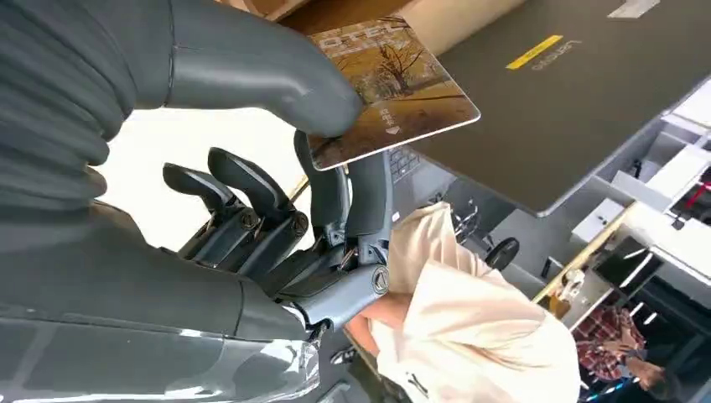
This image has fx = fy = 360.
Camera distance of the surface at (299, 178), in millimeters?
433 mm
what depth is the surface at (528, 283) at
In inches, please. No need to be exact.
102 in
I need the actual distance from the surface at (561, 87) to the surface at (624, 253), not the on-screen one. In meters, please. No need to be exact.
3.25 m
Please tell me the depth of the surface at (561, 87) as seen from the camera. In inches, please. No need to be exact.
13 in
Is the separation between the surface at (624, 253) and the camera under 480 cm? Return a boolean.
true
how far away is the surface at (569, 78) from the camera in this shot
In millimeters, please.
332 mm
